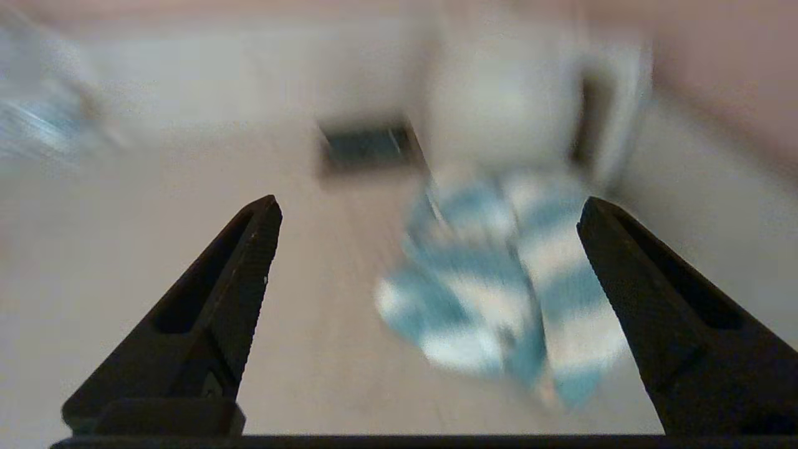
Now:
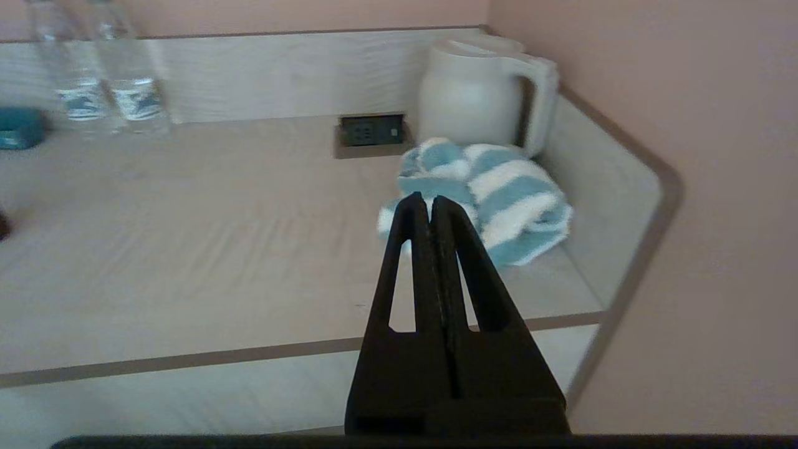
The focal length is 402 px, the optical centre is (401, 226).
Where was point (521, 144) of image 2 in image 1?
[585, 163]
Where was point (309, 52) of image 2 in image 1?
[276, 38]
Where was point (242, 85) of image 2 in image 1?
[193, 87]
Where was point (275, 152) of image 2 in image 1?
[240, 177]
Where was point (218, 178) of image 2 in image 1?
[163, 222]
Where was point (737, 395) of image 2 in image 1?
out of view
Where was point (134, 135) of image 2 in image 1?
[61, 161]
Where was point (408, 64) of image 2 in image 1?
[407, 46]
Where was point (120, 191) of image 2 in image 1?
[29, 251]
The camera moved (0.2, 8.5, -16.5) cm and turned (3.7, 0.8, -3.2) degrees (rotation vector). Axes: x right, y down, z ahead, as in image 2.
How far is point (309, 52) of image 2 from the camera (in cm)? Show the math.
Same point in image 1: (276, 38)
Lens distortion: small
Corrected for the turn = (276, 38) rotated by (-3.7, -0.8, 3.2) degrees = (283, 61)
Disparity in x = 283 - 309 = -26 px
Pixels from centre = 283 - 401 = -118 px
Depth = (focal length × move right - pixels from centre × move ahead) / disparity = (402 × 0.2 - (-118) × (-16.5)) / (-26) = (80.4 - 1947) / (-26) = -1866.6 / (-26) = 71.8 cm
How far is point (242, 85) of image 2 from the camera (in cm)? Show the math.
Same point in image 1: (193, 87)
Lens distortion: small
Corrected for the turn = (193, 87) rotated by (-3.7, -0.8, 3.2) degrees = (198, 103)
Disparity in x = 198 - 242 = -44 px
Pixels from centre = 198 - 401 = -203 px
Depth = (focal length × move right - pixels from centre × move ahead) / disparity = (402 × 0.2 - (-203) × (-16.5)) / (-44) = (80.4 - 3349.5) / (-44) = -3269.1 / (-44) = 74.3 cm
